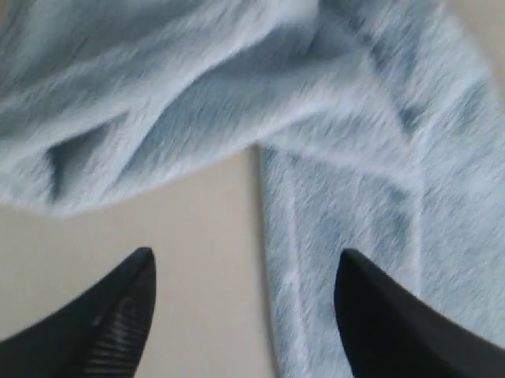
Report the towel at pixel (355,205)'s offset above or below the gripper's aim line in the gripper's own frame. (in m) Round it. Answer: Go 0.04m down.
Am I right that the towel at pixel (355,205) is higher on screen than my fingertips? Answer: Yes.
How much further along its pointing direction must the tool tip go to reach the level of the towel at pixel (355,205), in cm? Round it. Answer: 14cm.
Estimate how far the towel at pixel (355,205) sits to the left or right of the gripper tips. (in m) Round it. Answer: I'd say 0.07m right.
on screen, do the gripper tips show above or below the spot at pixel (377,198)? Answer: In the picture, the gripper tips are below the spot at pixel (377,198).
